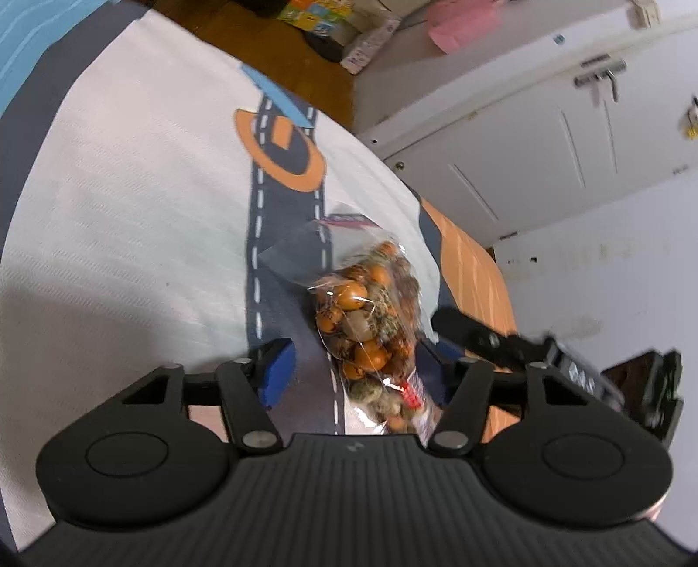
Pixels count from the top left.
Operator: camera to the point at column 144, row 167 distance pls
(1) 8.9 centimeters
(2) 13.1 centimeters
(3) 4.1 centimeters
(4) 6.1 centimeters
Robot: 2
Operator: Does the camera see the point at column 313, row 327 from a shorter distance than the point at column 486, row 77?
(1) No
(2) Yes
Robot: 2
Operator: I'd like the distance from the camera to the point at column 552, row 168.
(1) 173.7 centimeters
(2) 111.0 centimeters
Robot: 2
Operator: Which has the lower depth value, the point at column 601, row 175 or the point at column 233, row 196?
(1) the point at column 233, row 196
(2) the point at column 601, row 175
Robot: 1
Operator: What's the depth to the point at column 506, row 346?
(1) 9.1 centimeters
(2) 15.3 centimeters
Robot: 2
